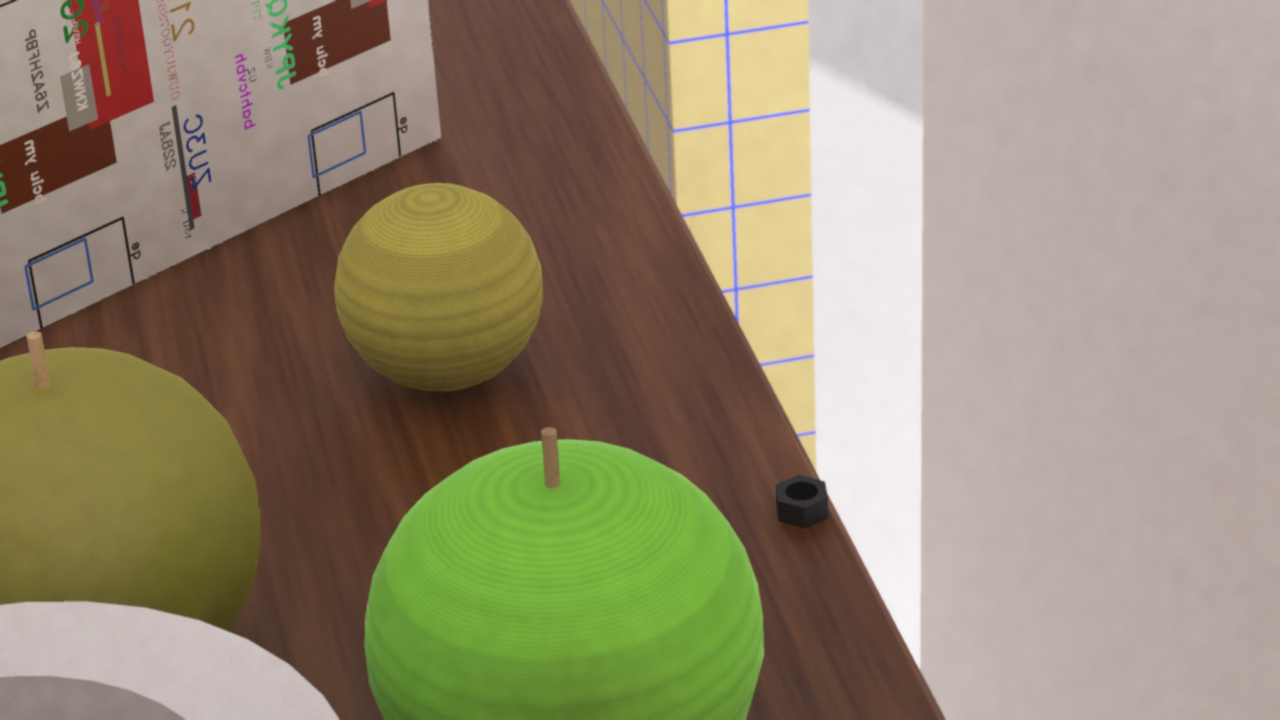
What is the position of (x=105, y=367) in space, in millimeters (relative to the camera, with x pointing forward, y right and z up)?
(505, -93, -1)

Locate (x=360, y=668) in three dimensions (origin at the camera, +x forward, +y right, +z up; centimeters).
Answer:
(52.8, -5.1, -5.6)

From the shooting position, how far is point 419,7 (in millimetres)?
677

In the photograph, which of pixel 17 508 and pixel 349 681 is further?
pixel 349 681

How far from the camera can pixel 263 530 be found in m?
0.566

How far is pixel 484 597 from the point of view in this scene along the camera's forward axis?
45.5cm

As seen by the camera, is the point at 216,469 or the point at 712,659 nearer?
the point at 712,659

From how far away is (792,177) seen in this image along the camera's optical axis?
5.808 ft

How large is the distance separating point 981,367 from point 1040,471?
0.079 m

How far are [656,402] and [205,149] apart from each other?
125 millimetres

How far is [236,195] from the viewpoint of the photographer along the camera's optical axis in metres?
0.658

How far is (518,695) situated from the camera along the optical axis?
452 millimetres

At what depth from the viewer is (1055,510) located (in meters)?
1.278

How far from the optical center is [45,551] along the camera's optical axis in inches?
18.99

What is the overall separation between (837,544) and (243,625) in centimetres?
11.3

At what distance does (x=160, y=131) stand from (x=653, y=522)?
0.709 ft

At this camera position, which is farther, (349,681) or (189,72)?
(189,72)
